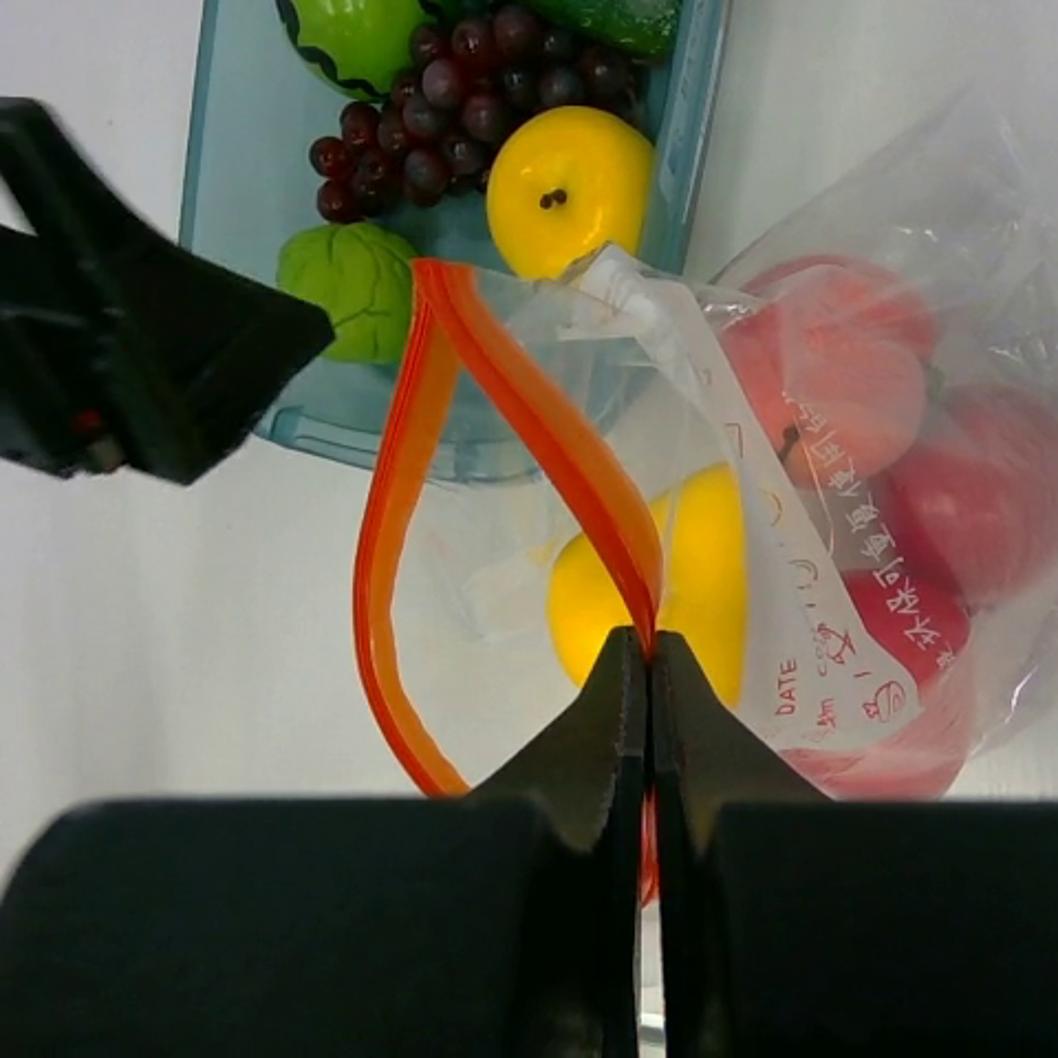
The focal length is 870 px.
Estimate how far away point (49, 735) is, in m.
0.578
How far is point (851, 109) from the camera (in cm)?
36.9
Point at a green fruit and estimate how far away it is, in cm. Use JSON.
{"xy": [349, 270], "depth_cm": 39.6}
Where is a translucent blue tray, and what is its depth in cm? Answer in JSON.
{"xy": [261, 109], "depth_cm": 41.4}
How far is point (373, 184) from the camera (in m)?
0.413
